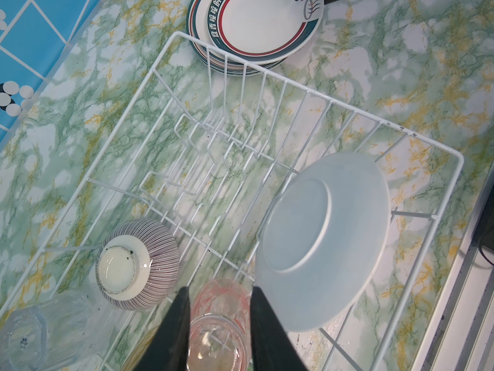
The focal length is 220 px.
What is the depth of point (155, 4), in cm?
44.1
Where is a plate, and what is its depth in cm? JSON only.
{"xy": [258, 26], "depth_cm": 37.6}
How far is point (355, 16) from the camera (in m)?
0.38
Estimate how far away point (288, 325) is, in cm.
18.9
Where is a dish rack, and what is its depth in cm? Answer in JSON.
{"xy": [212, 138], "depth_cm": 36.1}
